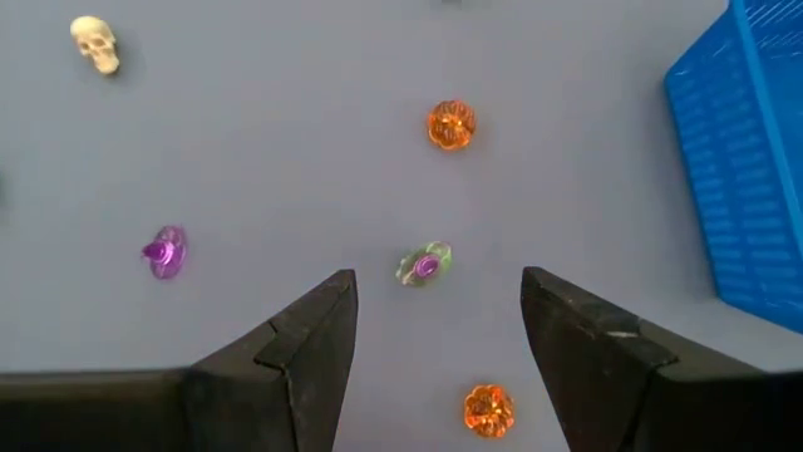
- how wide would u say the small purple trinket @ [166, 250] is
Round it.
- 2 centimeters
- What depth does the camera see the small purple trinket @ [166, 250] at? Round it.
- 18 centimeters
